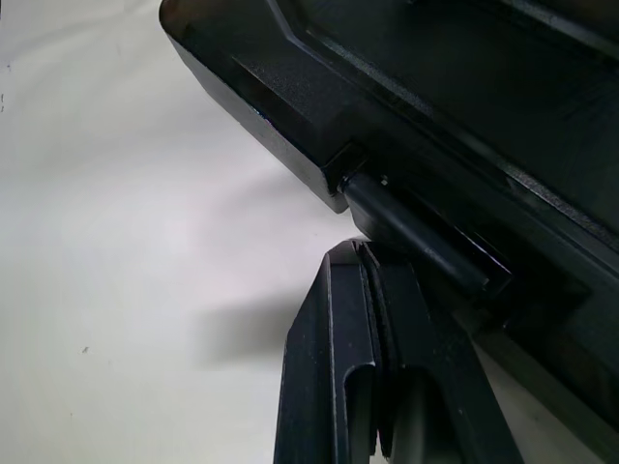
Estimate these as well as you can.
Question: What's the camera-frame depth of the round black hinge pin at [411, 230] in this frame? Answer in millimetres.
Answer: Approximately 72 mm.

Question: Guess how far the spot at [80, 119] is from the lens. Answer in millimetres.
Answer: Approximately 147 mm.

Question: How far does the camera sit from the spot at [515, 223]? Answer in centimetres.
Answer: Approximately 6.8 cm.

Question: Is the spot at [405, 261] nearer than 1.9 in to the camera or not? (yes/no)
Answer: No.

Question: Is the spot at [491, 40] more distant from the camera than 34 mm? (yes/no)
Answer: Yes.

